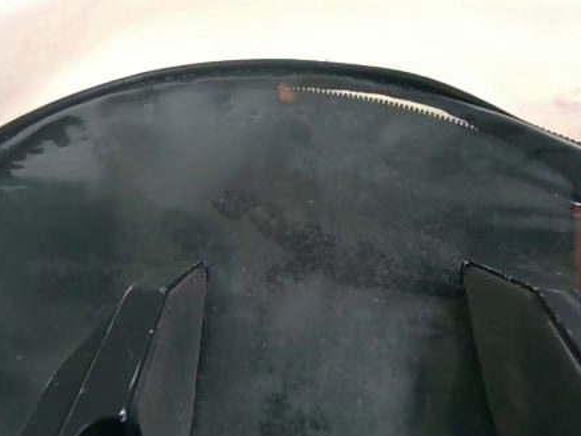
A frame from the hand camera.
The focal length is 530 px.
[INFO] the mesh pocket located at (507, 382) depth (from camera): Can't see any mesh pocket
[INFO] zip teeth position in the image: (383, 100)
